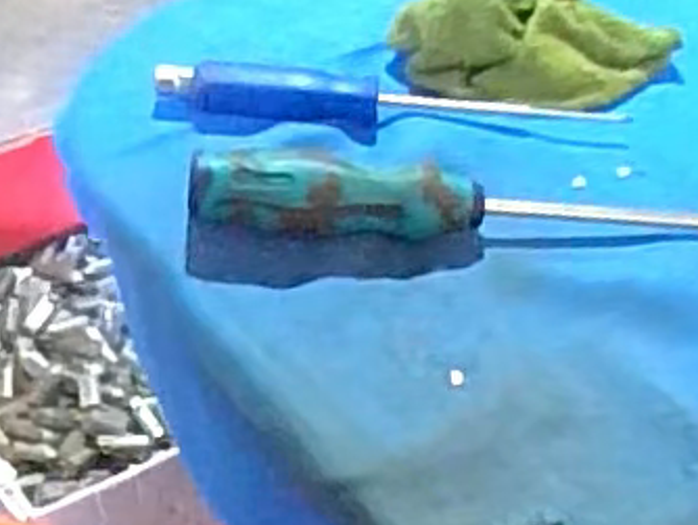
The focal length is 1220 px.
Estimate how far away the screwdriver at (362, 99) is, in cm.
49.8
